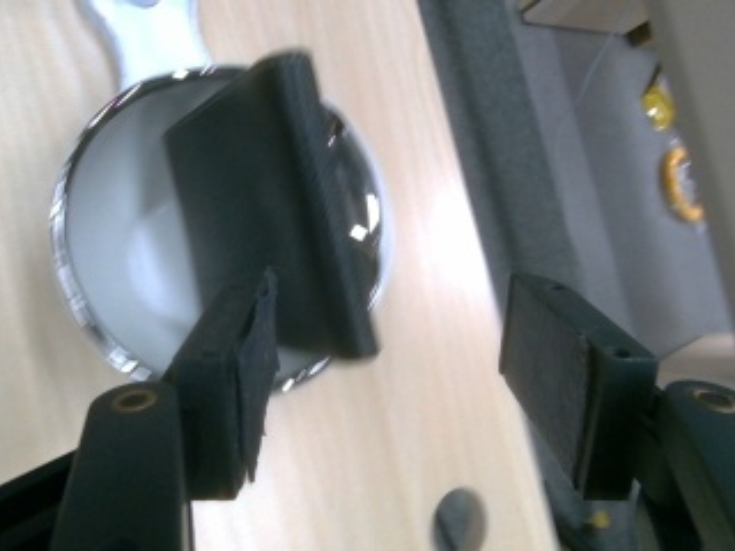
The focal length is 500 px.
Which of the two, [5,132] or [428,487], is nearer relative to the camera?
[5,132]

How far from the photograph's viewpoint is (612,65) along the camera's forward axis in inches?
75.04

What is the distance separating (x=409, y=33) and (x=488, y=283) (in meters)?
0.20

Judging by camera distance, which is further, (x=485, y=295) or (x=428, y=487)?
(x=485, y=295)

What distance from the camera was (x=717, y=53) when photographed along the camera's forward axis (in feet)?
4.04

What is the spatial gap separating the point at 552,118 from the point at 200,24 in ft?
5.16

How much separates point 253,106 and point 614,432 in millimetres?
134

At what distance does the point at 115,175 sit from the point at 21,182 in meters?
0.05

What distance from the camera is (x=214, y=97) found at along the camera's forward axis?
17.5 centimetres

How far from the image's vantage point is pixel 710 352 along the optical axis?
1803 millimetres

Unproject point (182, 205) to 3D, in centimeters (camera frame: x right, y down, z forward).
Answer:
(-8.2, -3.1, 21.8)

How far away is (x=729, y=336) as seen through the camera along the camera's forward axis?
1.93 m

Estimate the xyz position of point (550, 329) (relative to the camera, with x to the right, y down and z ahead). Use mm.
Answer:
(31, 9, 85)

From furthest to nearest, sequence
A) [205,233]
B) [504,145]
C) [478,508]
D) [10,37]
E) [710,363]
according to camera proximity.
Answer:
[710,363] > [504,145] > [478,508] > [10,37] > [205,233]

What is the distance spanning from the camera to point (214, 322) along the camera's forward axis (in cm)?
7.9

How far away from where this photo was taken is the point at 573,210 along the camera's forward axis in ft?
5.39

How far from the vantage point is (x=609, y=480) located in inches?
2.99

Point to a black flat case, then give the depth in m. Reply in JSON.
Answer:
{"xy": [279, 193], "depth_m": 0.161}
